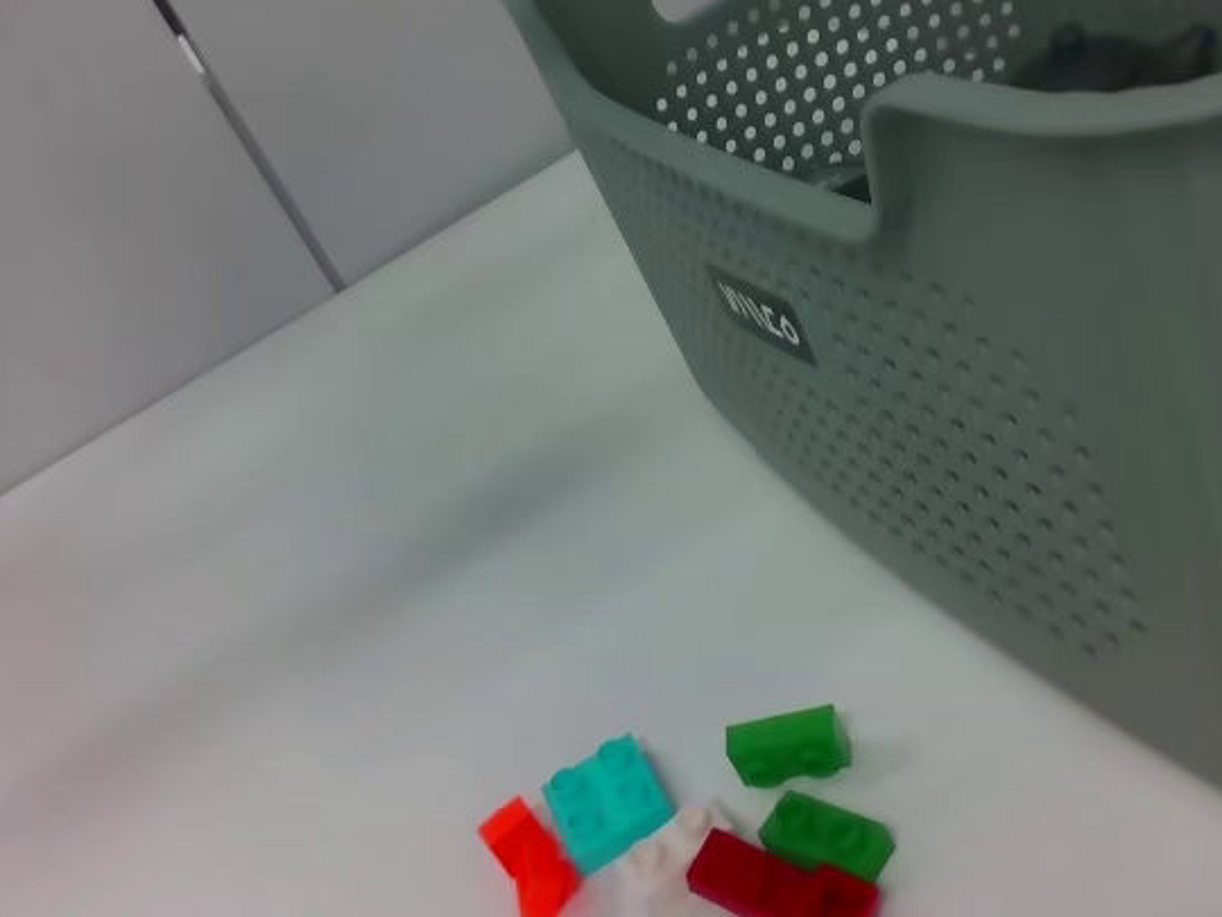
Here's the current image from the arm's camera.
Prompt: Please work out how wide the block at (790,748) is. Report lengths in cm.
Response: 1.8 cm

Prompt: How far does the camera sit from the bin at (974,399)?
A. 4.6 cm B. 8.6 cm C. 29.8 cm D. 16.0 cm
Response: C. 29.8 cm

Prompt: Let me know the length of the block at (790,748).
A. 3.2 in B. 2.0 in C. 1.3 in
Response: C. 1.3 in

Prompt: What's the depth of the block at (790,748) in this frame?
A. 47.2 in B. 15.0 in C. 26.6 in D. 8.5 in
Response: B. 15.0 in

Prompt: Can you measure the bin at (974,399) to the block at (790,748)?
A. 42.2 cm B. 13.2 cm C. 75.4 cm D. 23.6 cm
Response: B. 13.2 cm

